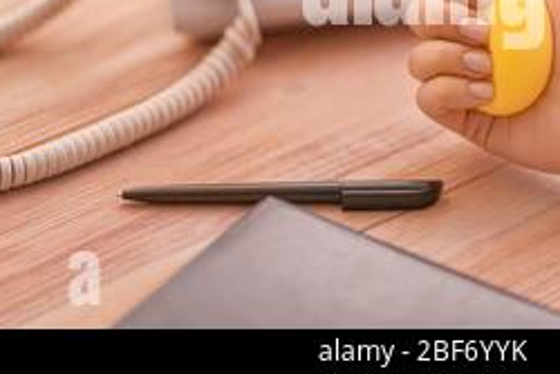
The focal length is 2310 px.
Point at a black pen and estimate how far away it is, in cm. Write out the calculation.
Location: (303, 193)
Opposite edges: (124, 193), (440, 193)
Apparent size = 440 - 124 = 316 px
Real size ≈ 13.8 cm
Depth = focal length * real size / apparent size = 2310 * 13.8 / 316 = 100.9 cm
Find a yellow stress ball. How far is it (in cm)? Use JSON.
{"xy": [518, 45], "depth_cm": 101.4}
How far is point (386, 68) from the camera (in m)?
1.105
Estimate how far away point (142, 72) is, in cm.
110.3
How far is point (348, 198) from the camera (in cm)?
100.6
